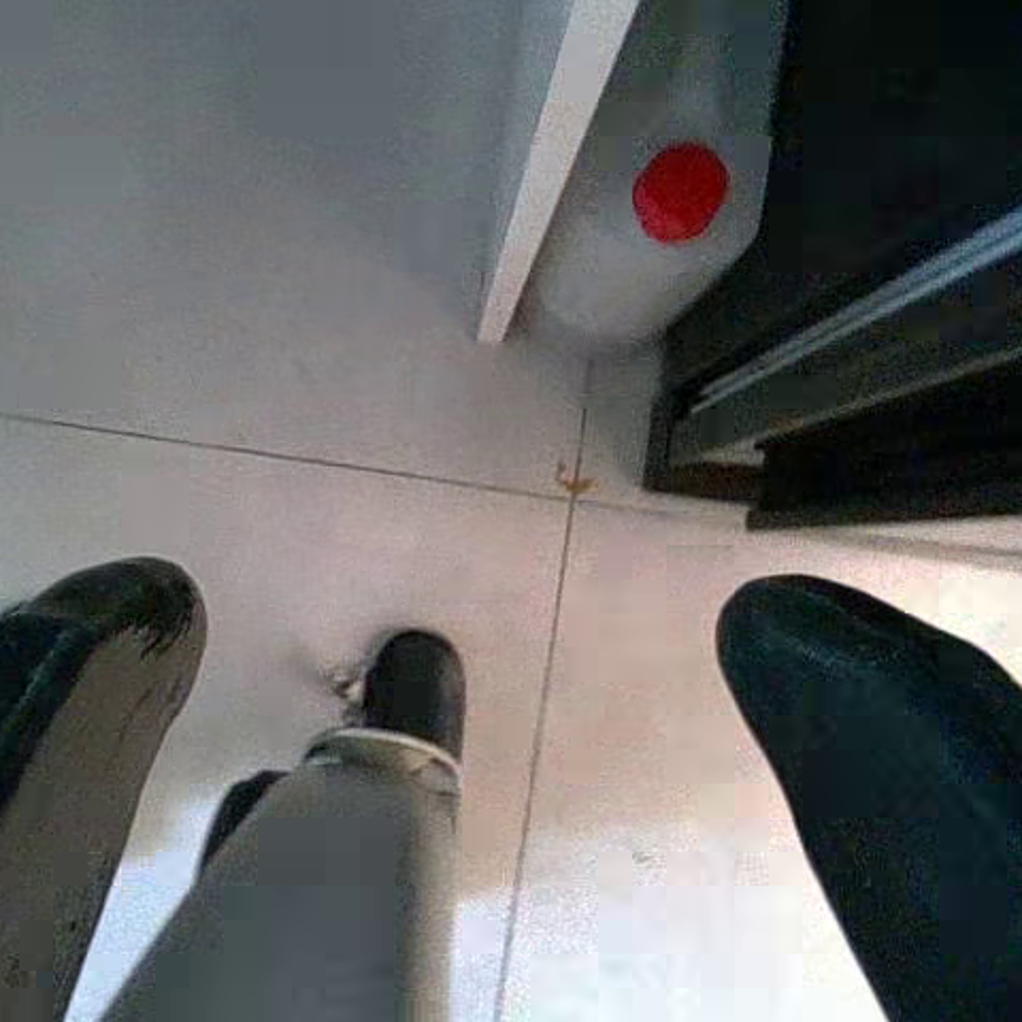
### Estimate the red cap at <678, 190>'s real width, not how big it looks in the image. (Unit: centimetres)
4.2 centimetres.

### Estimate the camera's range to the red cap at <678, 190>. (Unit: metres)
0.423 metres.

